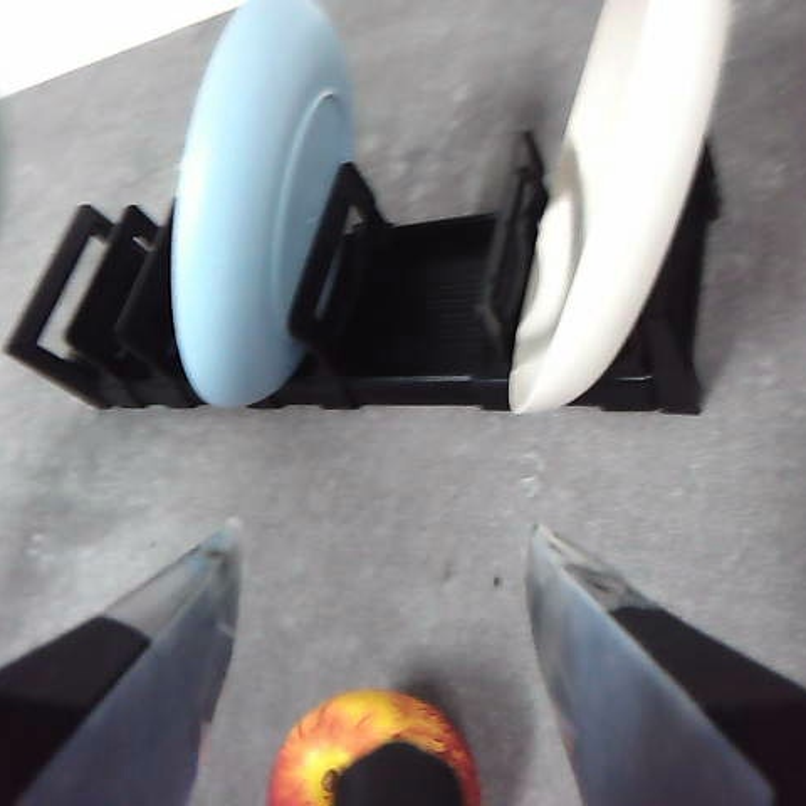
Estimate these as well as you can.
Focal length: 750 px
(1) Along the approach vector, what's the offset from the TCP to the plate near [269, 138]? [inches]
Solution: 7.6 in.
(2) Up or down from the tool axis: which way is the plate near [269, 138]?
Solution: Up.
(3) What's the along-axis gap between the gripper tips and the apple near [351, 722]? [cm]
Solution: 9.4 cm.
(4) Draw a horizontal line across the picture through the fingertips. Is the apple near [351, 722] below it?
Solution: Yes.
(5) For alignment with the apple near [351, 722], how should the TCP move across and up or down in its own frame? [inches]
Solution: Left: 0.5 in, down: 5.2 in.
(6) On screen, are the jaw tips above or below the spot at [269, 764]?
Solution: Above.
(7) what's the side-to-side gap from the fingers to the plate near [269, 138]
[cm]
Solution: Left: 4.4 cm.
